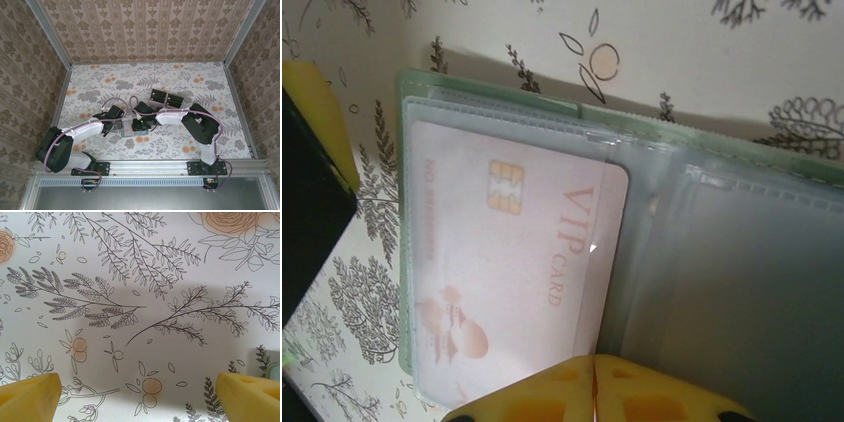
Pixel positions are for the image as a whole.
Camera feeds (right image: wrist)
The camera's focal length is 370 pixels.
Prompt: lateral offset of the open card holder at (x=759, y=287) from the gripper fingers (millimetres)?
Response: 31 millimetres to the right, more or less.

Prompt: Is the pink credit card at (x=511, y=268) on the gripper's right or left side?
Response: Easy: left.

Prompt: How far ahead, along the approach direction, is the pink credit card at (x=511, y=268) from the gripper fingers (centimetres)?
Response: 1.3 centimetres from the fingertips.

